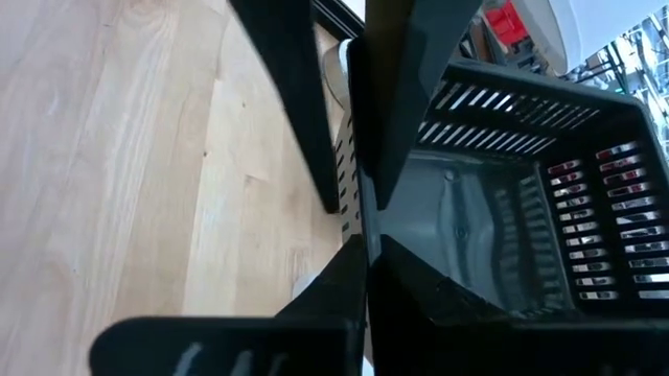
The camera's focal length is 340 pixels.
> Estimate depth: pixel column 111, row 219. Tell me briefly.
Estimated at 243 millimeters.
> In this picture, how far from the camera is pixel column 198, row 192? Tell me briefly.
Estimated at 300 millimeters.
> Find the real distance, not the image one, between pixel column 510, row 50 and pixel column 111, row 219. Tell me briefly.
Around 3633 millimeters.
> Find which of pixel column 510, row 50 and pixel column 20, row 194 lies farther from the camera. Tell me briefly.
Pixel column 510, row 50, I'd say.
